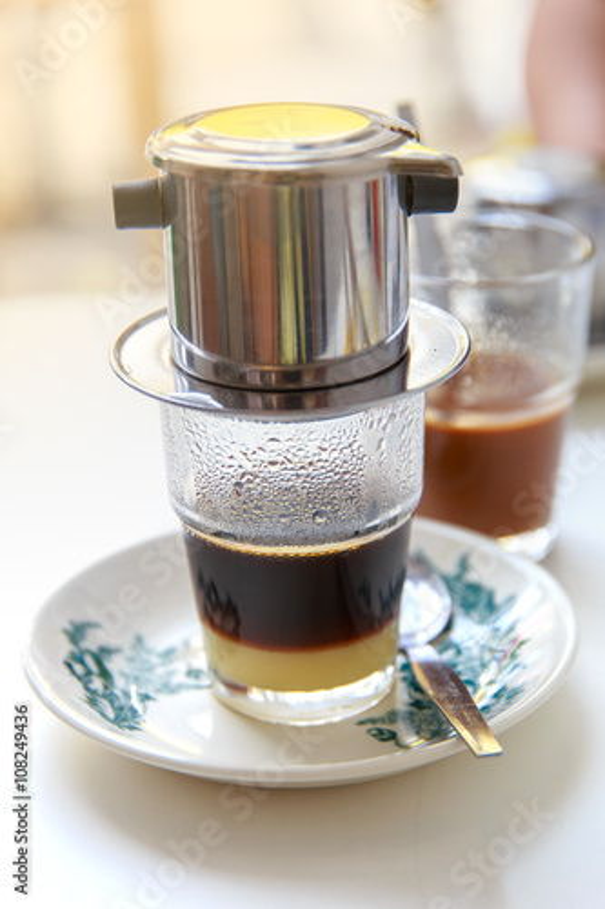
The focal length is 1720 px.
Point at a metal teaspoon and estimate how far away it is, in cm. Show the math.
Pixel: (431, 664)
Edge pixels: (409, 560), (478, 757)
Apparent span = √((478 - 409)² + (757 - 560)²) = 209 px
Real span ≈ 5.5 cm
Distance = focal length · real span / apparent span = 1720 · 5.5 / 209 = 45.3 cm
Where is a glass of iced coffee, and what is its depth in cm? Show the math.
Pixel: (505, 371)
Edge pixels: (498, 539), (516, 211)
Apparent span = √((516 - 498)² + (539 - 211)²) = 328 px
Real span ≈ 10.1 cm
Distance = focal length · real span / apparent span = 1720 · 10.1 / 328 = 53.0 cm
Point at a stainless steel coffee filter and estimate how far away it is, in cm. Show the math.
Pixel: (286, 239)
Edge pixels: (173, 348), (409, 129)
Apparent span = √((409 - 173)² + (348 - 129)²) = 322 px
Real span ≈ 7.3 cm
Distance = focal length · real span / apparent span = 1720 · 7.3 / 322 = 39.0 cm
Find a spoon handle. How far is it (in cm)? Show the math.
Pixel: (453, 699)
Edge pixels: (413, 646), (493, 753)
Apparent span = √((493 - 413)² + (753 - 646)²) = 134 px
Real span ≈ 3.3 cm
Distance = focal length · real span / apparent span = 1720 · 3.3 / 134 = 42.4 cm
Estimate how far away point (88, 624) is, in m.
0.471
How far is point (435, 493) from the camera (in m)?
0.534
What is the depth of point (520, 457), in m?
0.525
